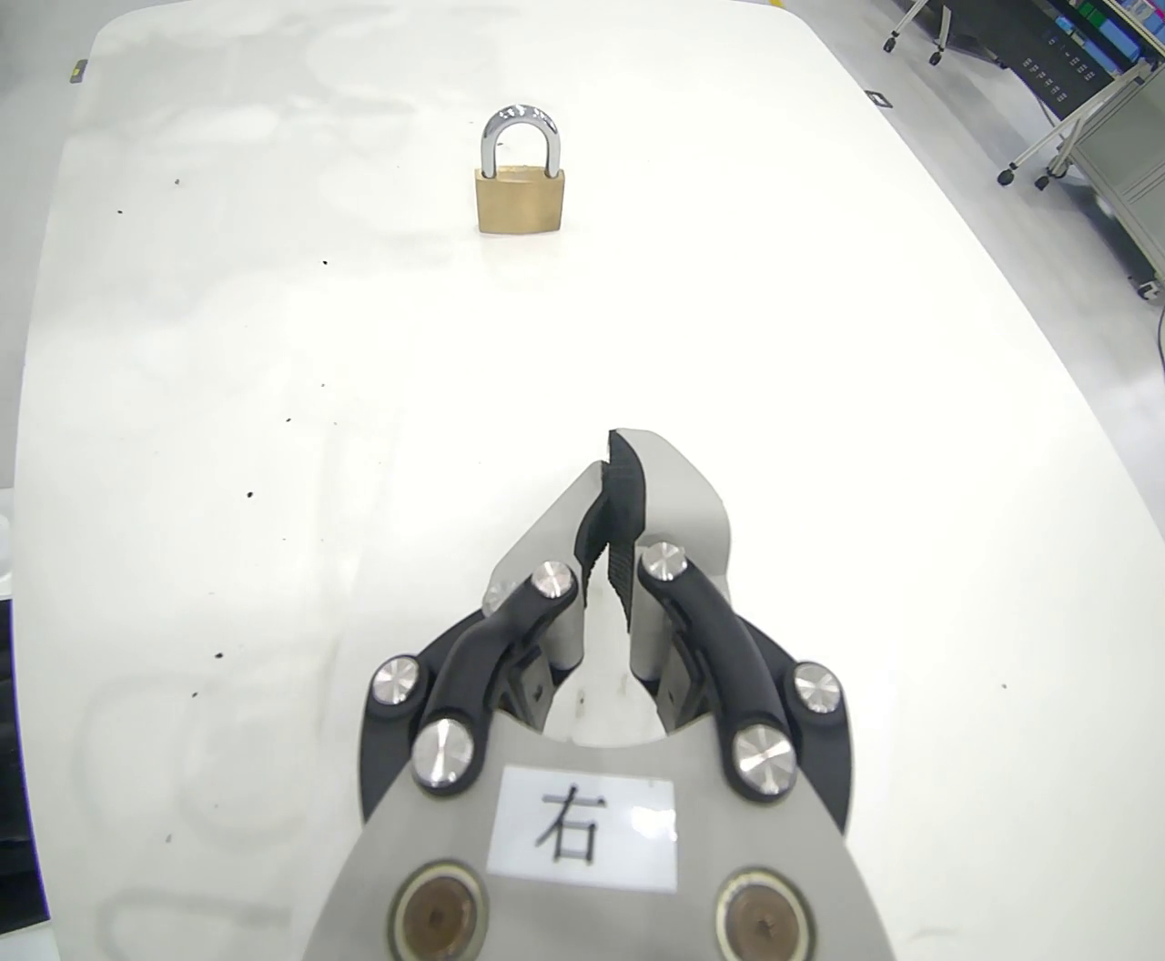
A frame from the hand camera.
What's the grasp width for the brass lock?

around 1.6 inches

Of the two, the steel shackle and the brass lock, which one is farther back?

the brass lock

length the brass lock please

around 2.3 inches

